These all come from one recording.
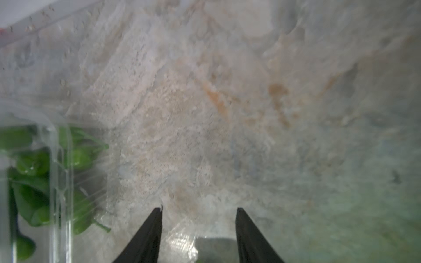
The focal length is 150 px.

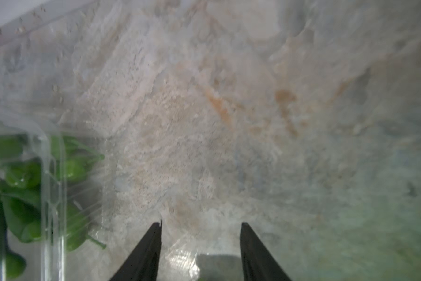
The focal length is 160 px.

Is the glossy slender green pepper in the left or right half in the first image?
left
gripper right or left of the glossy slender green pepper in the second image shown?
right
